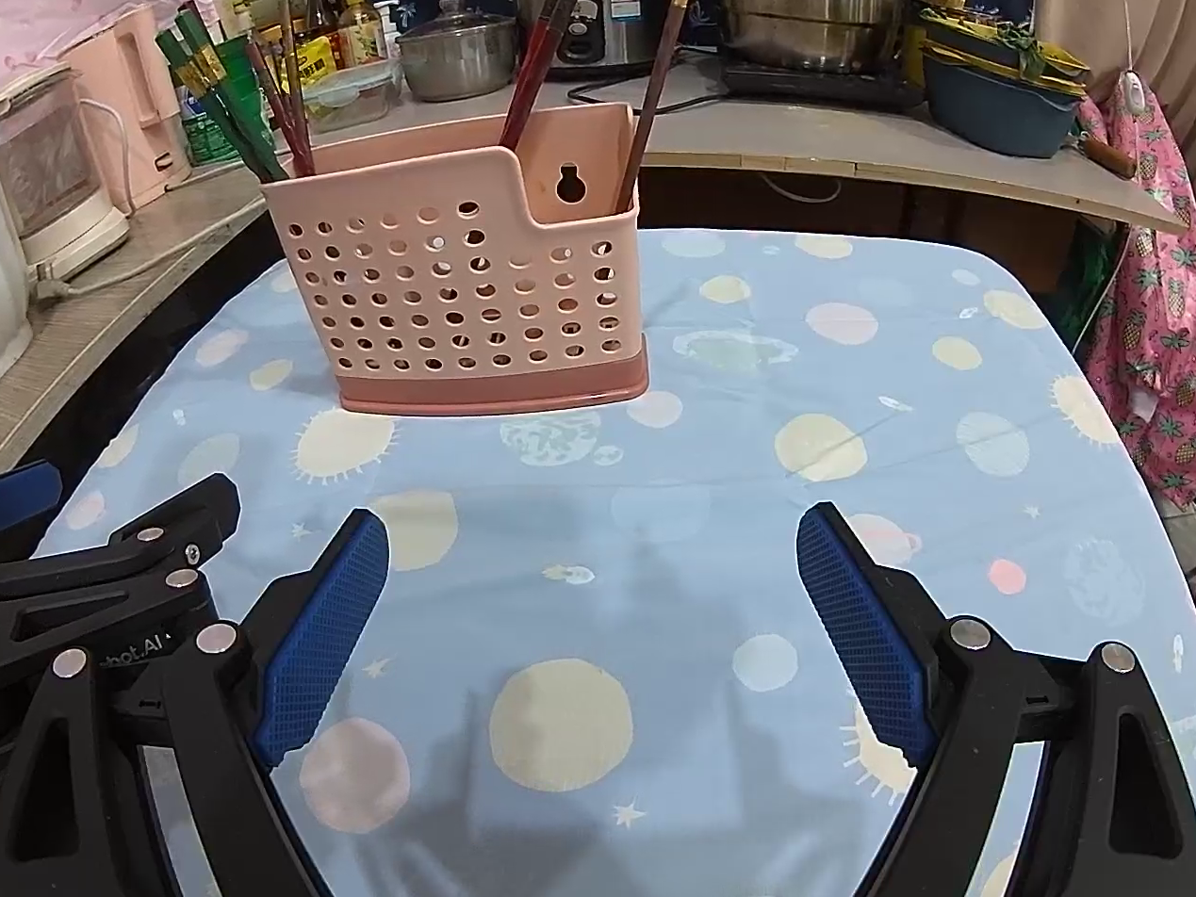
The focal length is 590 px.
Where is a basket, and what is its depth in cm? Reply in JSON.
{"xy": [467, 275], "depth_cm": 27.1}
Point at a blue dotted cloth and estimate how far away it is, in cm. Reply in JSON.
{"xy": [593, 730], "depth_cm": 18.1}
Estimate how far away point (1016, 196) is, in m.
0.49
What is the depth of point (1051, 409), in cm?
27.3
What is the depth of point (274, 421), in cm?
32.7
